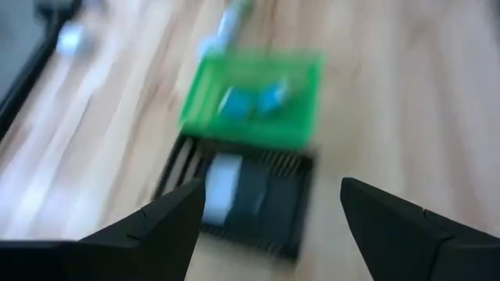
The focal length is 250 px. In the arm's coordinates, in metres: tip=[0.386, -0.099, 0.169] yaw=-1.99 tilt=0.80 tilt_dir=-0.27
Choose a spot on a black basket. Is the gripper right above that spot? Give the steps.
Black basket: pixel (195, 149)
Spot straight below the gripper: (288, 232)
Gap right in the image ≈ -0.105 m
Gap up in the image ≈ 0.094 m
Image right, in the arm's axes = (cos(yaw), sin(yaw)) = (cos(-1.99), sin(-1.99)) = (-0.407, -0.913)
Image up, in the arm's axes = (-sin(yaw), cos(yaw)) = (0.913, -0.407)
Move = gap right × image right + gap up × image up = -0.105 × (-0.407, -0.913) + 0.094 × (0.913, -0.407) = (0.129, 0.058) m
Target = tip + move = (0.386, -0.099) + (0.129, 0.058) = (0.515, -0.041) m
Distance to move = √(0.129² + 0.058²) = 0.141 m
Lined up (within 0.02 m)? 0.141 ≥ 0.02, so no
